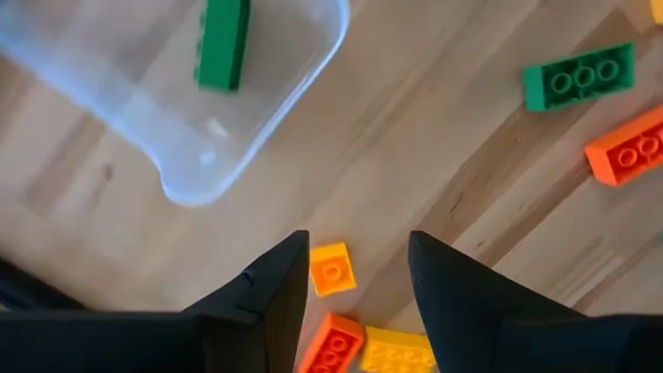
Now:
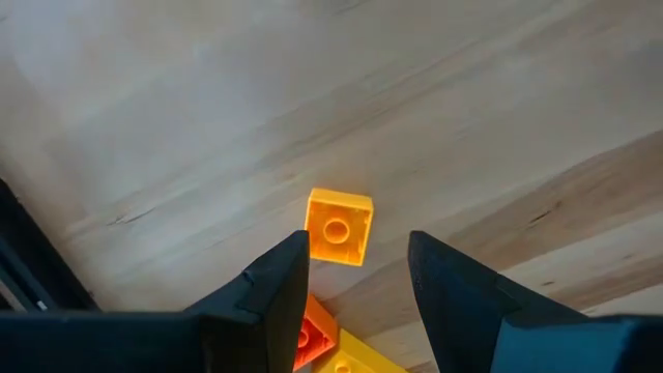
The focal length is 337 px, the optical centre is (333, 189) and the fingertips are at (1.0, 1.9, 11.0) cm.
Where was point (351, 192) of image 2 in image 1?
[331, 243]
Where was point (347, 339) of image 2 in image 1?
[372, 331]
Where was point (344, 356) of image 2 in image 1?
[373, 343]
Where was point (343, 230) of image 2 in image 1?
[336, 270]
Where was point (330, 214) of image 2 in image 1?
[324, 264]
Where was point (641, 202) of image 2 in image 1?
[509, 173]
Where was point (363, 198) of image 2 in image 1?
[339, 246]
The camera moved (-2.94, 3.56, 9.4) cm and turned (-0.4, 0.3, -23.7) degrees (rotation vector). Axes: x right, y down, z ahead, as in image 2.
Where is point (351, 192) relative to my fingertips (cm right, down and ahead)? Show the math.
Match in image 1: (331, 243)
Lens distortion: small
With the camera's turn undone = (331, 243) rotated by (0.4, -0.3, 23.7) degrees = (308, 235)
Shift in x = 308 - 351 = -43 px
Pixels from centre = 308 - 333 = -25 px
Depth = (focal length * move right - pixels from centre * move ahead) / shift = (337 * (-2.94) - (-25) * 9.4) / (-43) = (-990.78 - (-235)) / (-43) = -755.78 / (-43) = 17.6 cm
Right of the camera = (x - centre x) * depth / focal length = (351 - 333) * 17.6 / 337 = 0.9 cm
Down from the camera = (y - centre y) * depth / focal length = (192 - 189) * 17.6 / 337 = 0.2 cm
Offset = (right, down, depth) - fingertips = (0.9, 0.2, 17.6) - (1.0, 1.9, 11.0) = (-0.1, -1.7, 6.6) cm
Would closing now pinch that exact spot? no
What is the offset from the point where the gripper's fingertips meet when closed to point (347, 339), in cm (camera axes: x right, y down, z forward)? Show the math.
Match in image 1: (372, 331)
Lens distortion: small
With the camera's turn undone = (372, 331) rotated by (0.4, -0.3, 23.7) degrees = (310, 332)
Shift in x = 310 - 347 = -37 px
Pixels from centre = 310 - 333 = -23 px
Depth = (focal length * move right - pixels from centre * move ahead) / shift = (337 * (-2.94) - (-23) * 9.4) / (-37) = (-990.78 - (-216.2)) / (-37) = -774.58 / (-37) = 20.9 cm
Right of the camera = (x - centre x) * depth / focal length = (347 - 333) * 20.9 / 337 = 0.9 cm
Down from the camera = (y - centre y) * depth / focal length = (339 - 189) * 20.9 / 337 = 9.3 cm
Offset = (right, down, depth) - fingertips = (0.9, 9.3, 20.9) - (1.0, 1.9, 11.0) = (-0.1, 7.4, 9.9) cm
Would closing now pinch that exact spot? no
